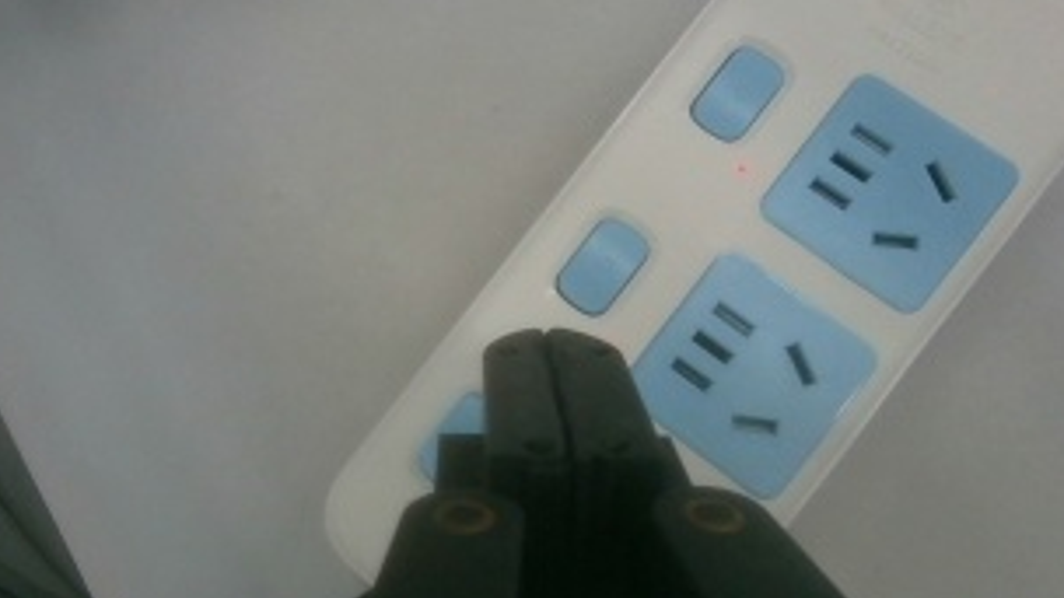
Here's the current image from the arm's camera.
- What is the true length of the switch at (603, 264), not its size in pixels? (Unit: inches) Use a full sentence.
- The physical length of the switch at (603, 264) comes to roughly 0.7 inches.
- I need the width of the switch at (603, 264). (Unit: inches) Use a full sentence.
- A grasp on the switch at (603, 264) requires a jaw opening of about 0.4 inches.
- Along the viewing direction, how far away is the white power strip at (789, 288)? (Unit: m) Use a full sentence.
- The depth of the white power strip at (789, 288) is 0.138 meters.
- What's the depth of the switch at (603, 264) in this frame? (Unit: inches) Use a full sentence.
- From where the picture was taken, the switch at (603, 264) is about 5.6 inches away.
